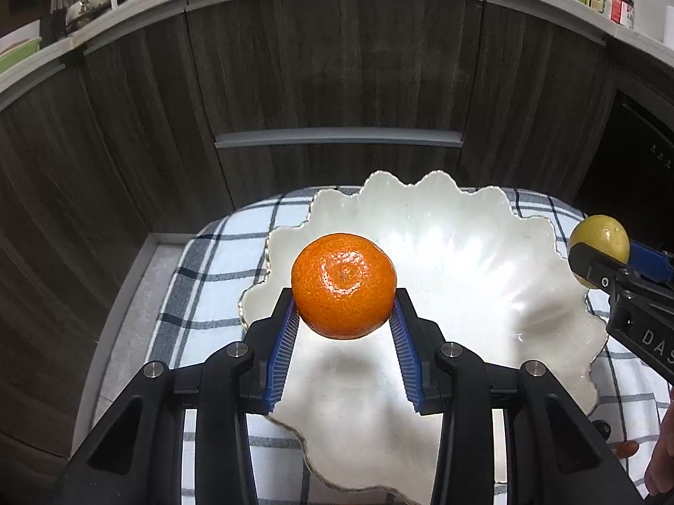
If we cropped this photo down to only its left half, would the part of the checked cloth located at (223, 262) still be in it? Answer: yes
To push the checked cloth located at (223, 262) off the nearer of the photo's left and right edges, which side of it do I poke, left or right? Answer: right
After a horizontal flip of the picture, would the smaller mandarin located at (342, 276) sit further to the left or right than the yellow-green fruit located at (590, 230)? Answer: right
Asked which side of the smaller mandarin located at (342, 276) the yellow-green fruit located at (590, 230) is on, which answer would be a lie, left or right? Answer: left
